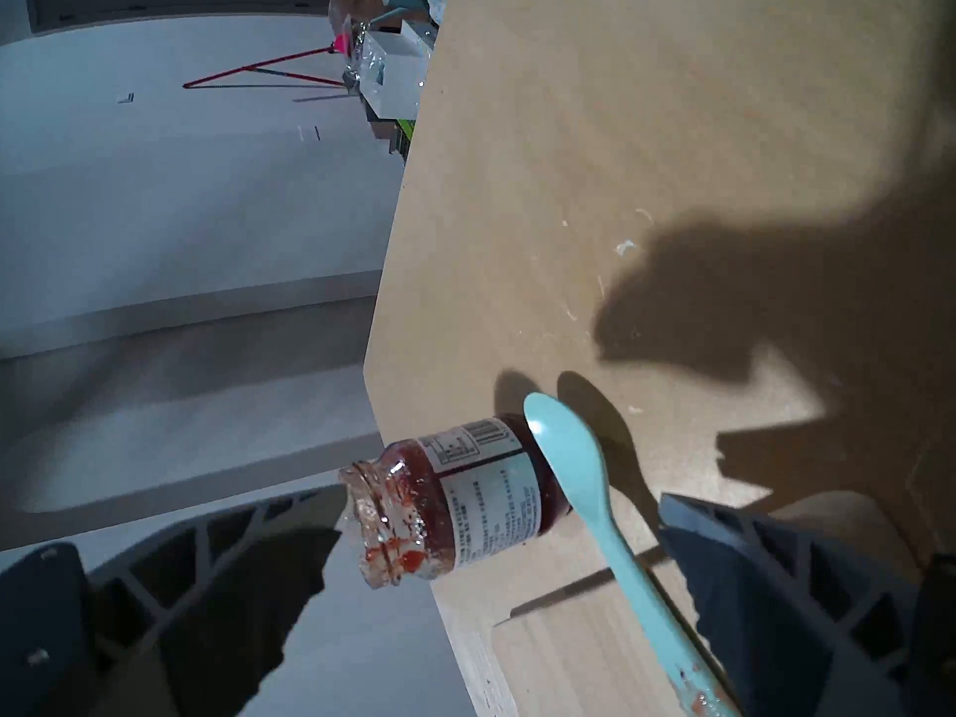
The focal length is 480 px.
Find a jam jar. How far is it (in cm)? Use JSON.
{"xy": [451, 497], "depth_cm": 17.5}
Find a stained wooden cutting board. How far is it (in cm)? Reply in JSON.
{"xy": [597, 704], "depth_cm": 18.9}
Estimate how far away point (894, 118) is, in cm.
8.1
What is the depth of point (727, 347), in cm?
12.9
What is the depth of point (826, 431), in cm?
10.8
